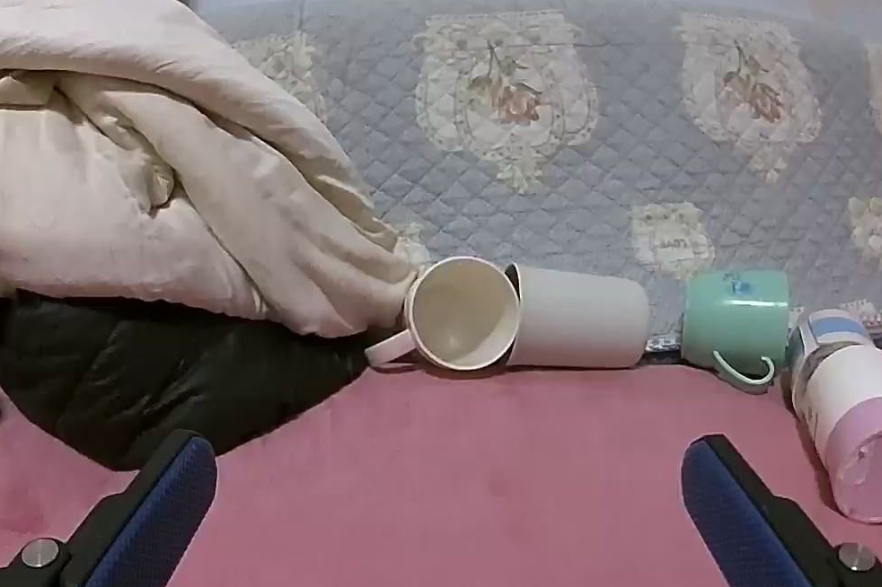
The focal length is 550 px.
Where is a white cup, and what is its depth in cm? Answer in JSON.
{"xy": [578, 323], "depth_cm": 40.6}
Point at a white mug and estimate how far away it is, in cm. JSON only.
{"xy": [462, 313], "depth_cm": 41.1}
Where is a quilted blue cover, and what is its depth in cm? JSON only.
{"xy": [627, 124], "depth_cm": 55.2}
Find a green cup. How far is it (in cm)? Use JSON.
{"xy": [734, 326], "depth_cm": 39.6}
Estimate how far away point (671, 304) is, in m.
0.495
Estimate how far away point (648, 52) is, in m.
0.547
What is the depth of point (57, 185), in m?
0.250
